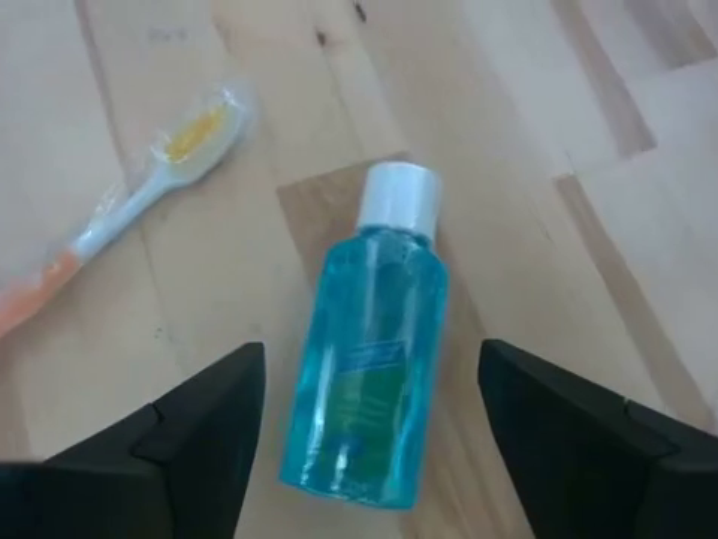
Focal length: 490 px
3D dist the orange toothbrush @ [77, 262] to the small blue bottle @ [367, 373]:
88 millimeters
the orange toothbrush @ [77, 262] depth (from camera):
134 millimeters
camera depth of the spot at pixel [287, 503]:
131 millimeters
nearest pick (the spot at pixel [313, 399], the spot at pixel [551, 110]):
the spot at pixel [313, 399]
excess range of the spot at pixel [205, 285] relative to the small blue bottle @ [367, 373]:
26 millimeters
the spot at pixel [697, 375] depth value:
157 millimeters
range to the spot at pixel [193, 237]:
147 millimeters
